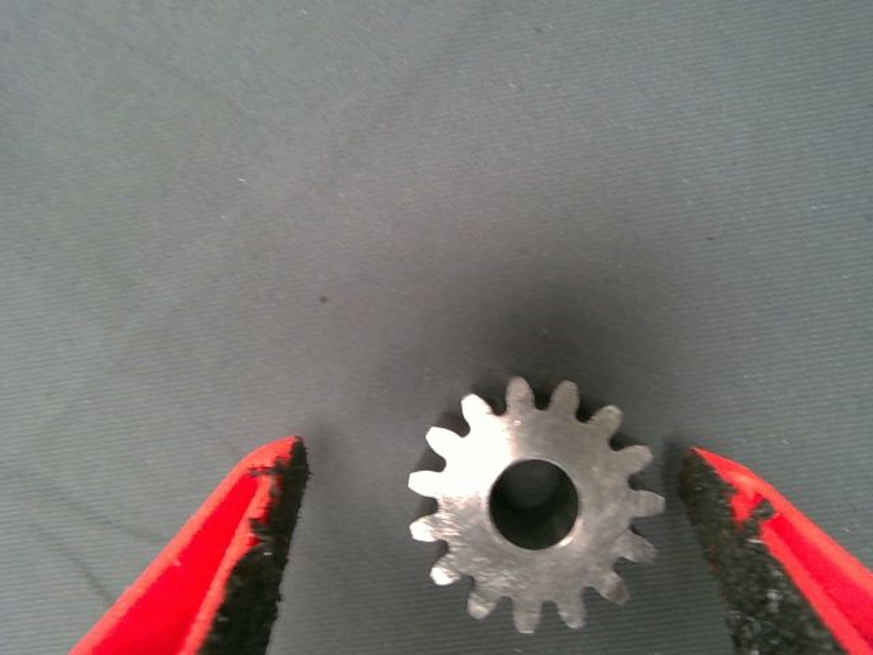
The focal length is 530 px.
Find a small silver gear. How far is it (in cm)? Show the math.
Position in the image: (555, 573)
Edge pixels: (438, 505), (663, 505)
Size in the image = 663 - 438 = 225 px
Real size: about 3.7 cm
Distance from the camera = focal length * real size / size in the image = 530 * 3.7 / 225 = 8.7 cm
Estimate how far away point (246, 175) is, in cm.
11.7
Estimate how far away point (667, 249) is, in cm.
11.0
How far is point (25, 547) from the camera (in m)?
0.119
